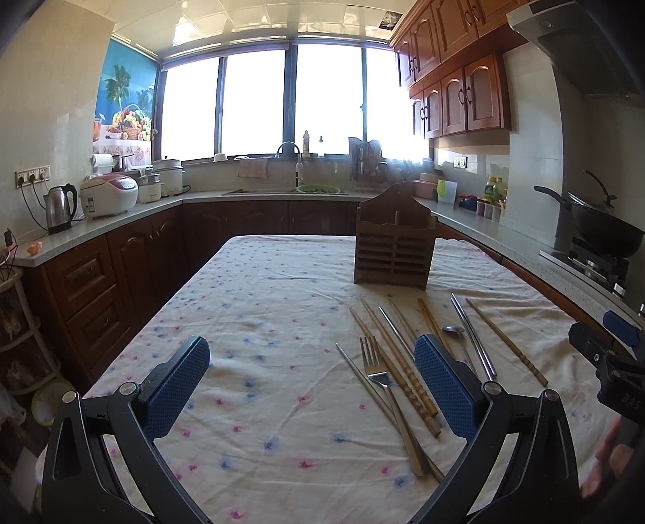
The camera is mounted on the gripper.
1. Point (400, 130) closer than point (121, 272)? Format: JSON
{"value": false}
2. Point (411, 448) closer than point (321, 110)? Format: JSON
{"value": true}
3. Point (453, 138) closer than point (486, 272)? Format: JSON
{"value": false}
